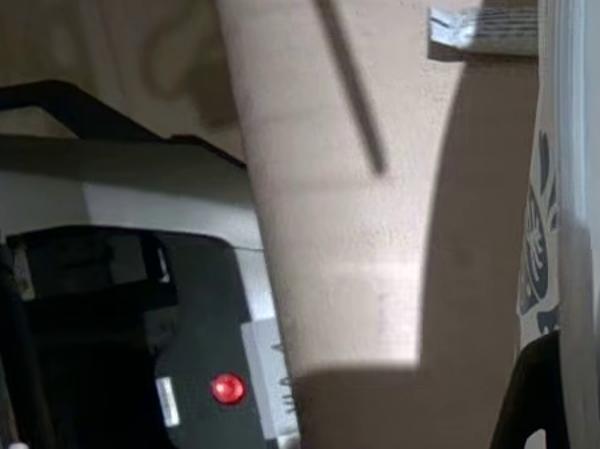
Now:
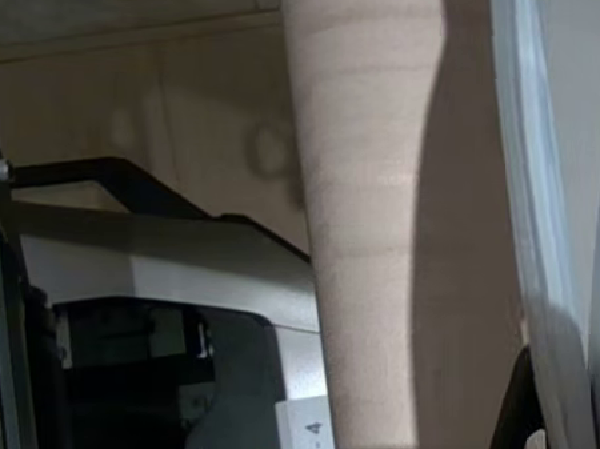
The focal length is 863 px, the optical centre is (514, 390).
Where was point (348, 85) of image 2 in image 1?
[274, 22]
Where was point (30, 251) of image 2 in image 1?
out of view
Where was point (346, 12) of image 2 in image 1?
out of view
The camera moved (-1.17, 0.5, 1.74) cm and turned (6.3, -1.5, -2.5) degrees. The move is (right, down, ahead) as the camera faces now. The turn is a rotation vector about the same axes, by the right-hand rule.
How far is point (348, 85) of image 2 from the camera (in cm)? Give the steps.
Same point in image 1: (274, 22)
Lens distortion: small
Without the rotation = (274, 22) rotated by (-6.3, 1.5, 2.5) degrees = (321, 122)
Shift in y = 122 − 85 = 37 px
Pixels from centre = 122 − 390 = -268 px
Depth = (focal length × move down − pixels from centre × move ahead) / shift = (863 × 0.5 − (-268) × 1.74) / 37 = (431.5 − (-466.32)) / 37 = 897.82 / 37 = 24.3 cm
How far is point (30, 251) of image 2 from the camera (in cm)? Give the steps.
Same point in image 1: out of view, so can't triangulate
Depth ≈ 72.8 cm
